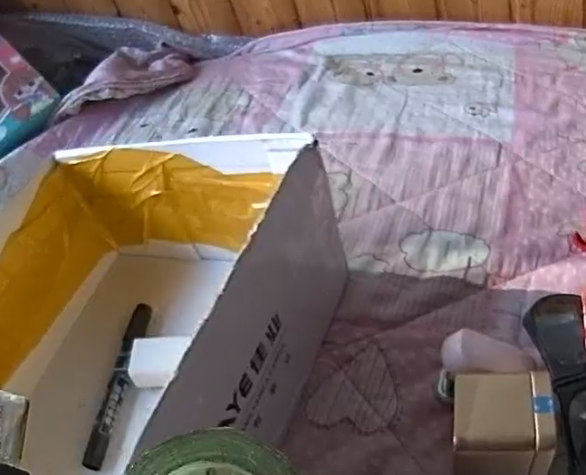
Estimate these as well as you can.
Is pixel <247, 292> nearer to the camera than pixel <14, 403>, or the other way round? Return JSON.
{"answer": "pixel <14, 403>"}
how far away is pixel <34, 237> from the camera in this shot
[meters] Round it. Return JSON.
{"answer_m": 0.41}
What distance separates pixel <411, 372> from the camera in meters? Round it. Return JSON.
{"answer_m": 0.33}
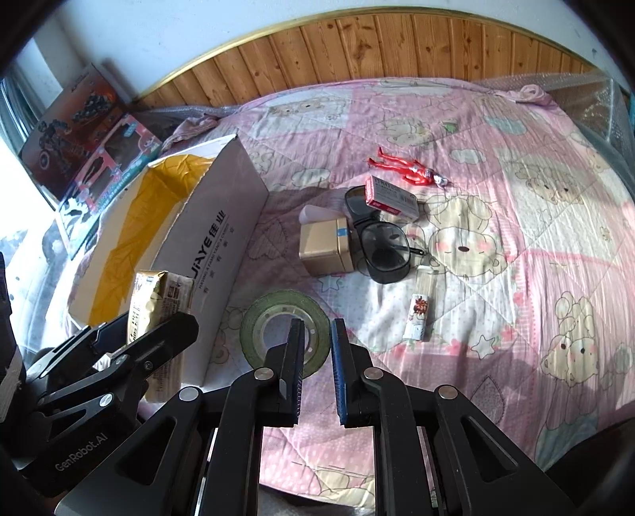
Is pixel <470, 187> nearer to the camera than pixel <141, 139>, or the other way round? Return JSON.
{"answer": "pixel <470, 187>"}
how far away is pixel <306, 155> from the camera in this shot
[meters] Round it. Return JSON.
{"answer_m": 0.41}
What distance separates pixel <450, 100> from the camera in meters? Round it. Return JSON.
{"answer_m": 0.41}
